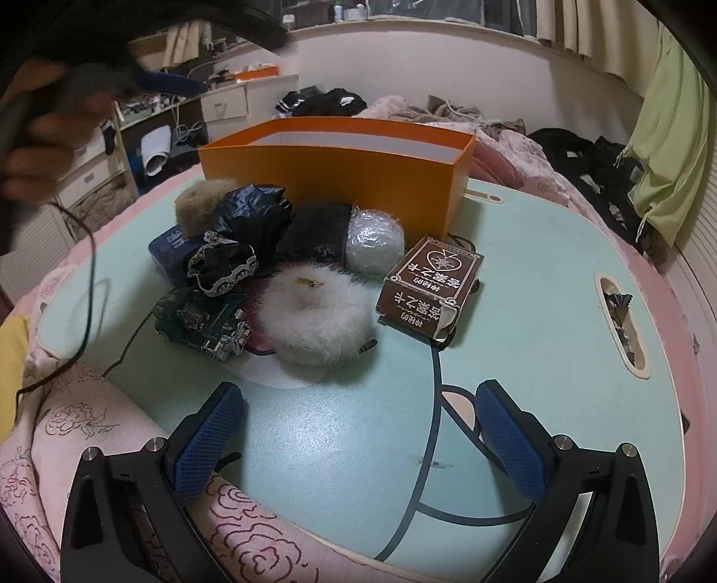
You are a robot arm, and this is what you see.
Estimate how far from the lens the spot at (198, 350) is. Round it. Write numbers in words.
thirteen centimetres
Report the depth difference of the spot at (432, 154) with respect to the orange box at (341, 166). Round it. Write numbers in words.
seven centimetres
What's the range from the camera to the brown card box at (430, 283)? Round it. Write numbers in words.
thirteen centimetres
Which one is closer to the lens, the green toy car at (202, 319) or the spot at (522, 441), in this image?
the spot at (522, 441)
